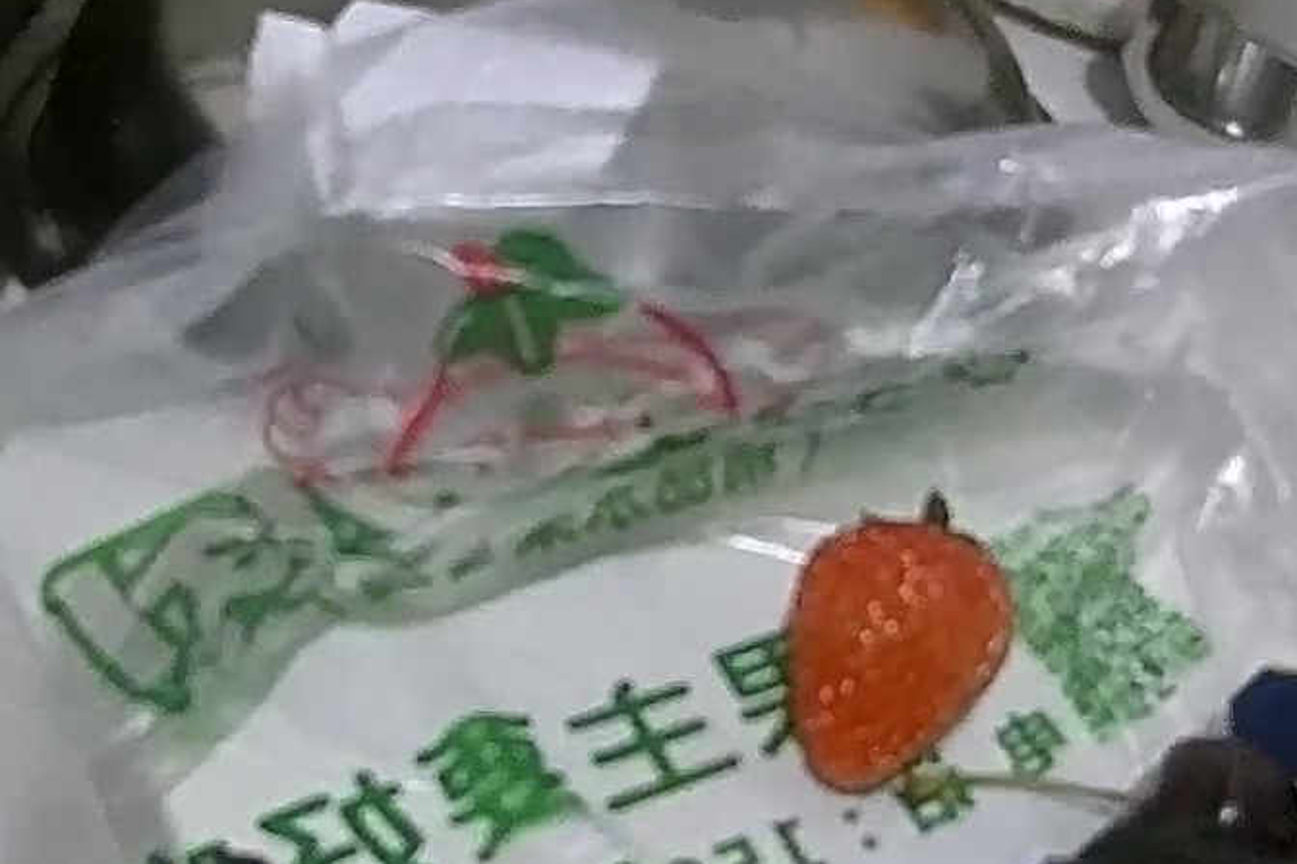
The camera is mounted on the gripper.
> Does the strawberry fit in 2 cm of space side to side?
no
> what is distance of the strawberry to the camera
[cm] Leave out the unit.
17.2
